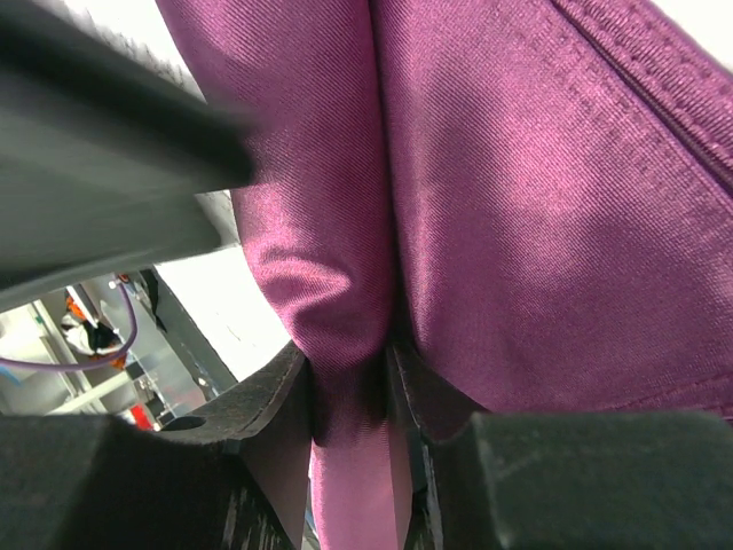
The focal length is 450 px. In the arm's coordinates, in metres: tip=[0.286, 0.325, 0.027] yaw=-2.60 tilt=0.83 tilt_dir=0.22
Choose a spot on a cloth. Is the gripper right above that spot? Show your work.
Cloth: pixel (525, 157)
Going straight down, the gripper lands at: (363, 328)
Error right in the picture ≈ 0.043 m
Error up in the picture ≈ 0.072 m
Picture right, in the arm's axes = (cos(yaw), sin(yaw)) = (cos(-2.60), sin(-2.60)) = (-0.857, -0.516)
Picture up, in the arm's axes = (-sin(yaw), cos(yaw)) = (0.516, -0.857)
Move = error right * picture right + error up * picture up = 0.043 * (-0.857, -0.516) + 0.072 * (0.516, -0.857) = (0.000, -0.084) m
Target = tip + move = (0.286, 0.325) + (0.000, -0.084) = (0.286, 0.241) m
Distance to move = sqrt(0.000^2 + (-0.084)^2) = 0.084 m
Lined up (within 0.02 m)? 0.084 >= 0.02, so no
